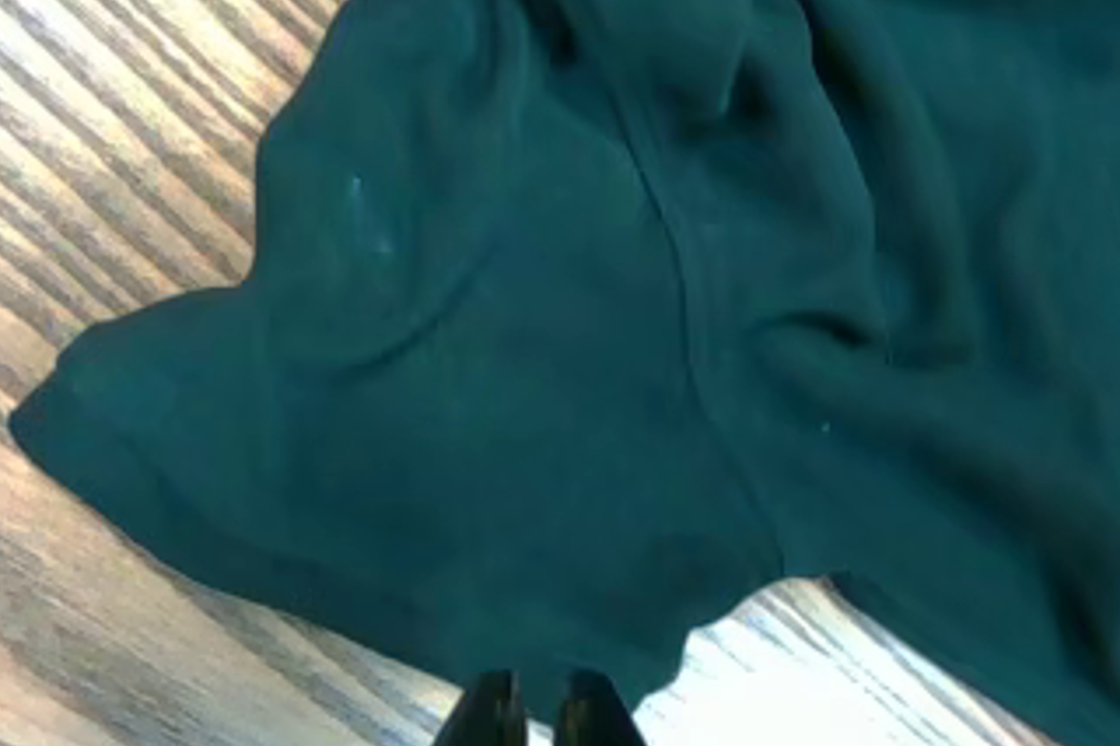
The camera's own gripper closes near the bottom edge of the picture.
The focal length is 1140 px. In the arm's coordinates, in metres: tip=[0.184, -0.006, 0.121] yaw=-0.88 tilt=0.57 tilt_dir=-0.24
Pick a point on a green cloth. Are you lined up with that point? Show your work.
Green cloth: at (957, 145)
Spot straight below the gripper: (228, 430)
Offset right in the image ≈ 0.179 m
Offset up in the image ≈ 0.055 m
Image right, in the arm's axes = (cos(yaw), sin(yaw)) = (cos(-0.88), sin(-0.88)) = (0.637, -0.771)
Image up, in the arm's axes = (-sin(yaw), cos(yaw)) = (0.771, 0.637)
Move = offset right × image right + offset up × image up = 0.179 × (0.637, -0.771) + 0.055 × (0.771, 0.637) = (0.156, -0.103) m
New position = tip + move = (0.184, -0.006) + (0.156, -0.103) = (0.340, -0.109) m
Length of the move = √(0.156² + (-0.103)²) = 0.187 m
Lined up (within 0.02 m)? 0.187 ≥ 0.02, so no
